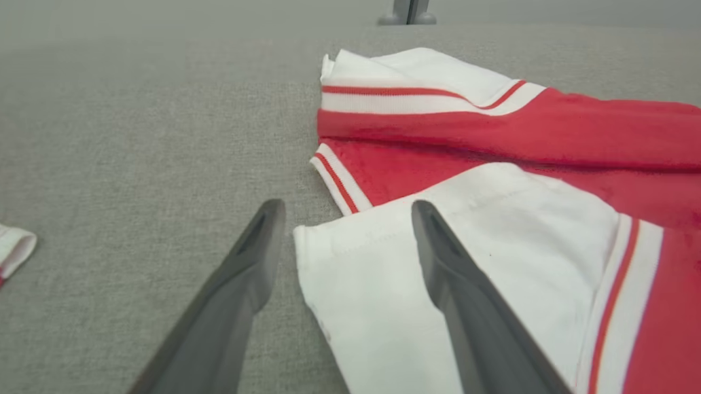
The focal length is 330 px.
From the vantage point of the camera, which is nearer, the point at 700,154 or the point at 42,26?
the point at 700,154

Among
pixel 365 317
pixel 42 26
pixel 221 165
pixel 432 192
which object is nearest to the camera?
pixel 365 317

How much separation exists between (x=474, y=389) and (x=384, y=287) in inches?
2.90

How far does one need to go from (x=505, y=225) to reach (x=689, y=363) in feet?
0.277

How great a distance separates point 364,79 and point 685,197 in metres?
0.177

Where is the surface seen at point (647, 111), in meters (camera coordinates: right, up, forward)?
(0.178, 0.051, 0.186)

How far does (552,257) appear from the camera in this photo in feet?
0.452

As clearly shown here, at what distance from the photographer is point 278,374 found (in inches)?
4.90

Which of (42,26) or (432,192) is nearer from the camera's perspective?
(432,192)

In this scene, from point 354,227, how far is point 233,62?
18.4cm

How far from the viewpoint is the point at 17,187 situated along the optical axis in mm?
175

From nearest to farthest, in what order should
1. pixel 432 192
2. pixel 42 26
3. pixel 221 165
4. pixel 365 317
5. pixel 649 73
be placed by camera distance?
1. pixel 365 317
2. pixel 432 192
3. pixel 221 165
4. pixel 649 73
5. pixel 42 26

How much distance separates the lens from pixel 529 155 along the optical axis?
0.173 meters

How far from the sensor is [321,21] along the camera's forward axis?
580 mm

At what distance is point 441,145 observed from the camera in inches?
6.92

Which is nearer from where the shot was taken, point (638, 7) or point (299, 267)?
point (299, 267)

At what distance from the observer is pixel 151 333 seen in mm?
132

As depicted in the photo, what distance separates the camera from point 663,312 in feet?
0.413

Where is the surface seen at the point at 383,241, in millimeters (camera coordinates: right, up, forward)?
(15, -20, 147)

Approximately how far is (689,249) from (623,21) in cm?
74.3

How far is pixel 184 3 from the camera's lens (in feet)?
1.753

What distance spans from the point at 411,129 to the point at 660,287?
0.415 ft

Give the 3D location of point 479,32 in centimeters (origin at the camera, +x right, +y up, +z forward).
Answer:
(12.0, 15.4, 29.9)
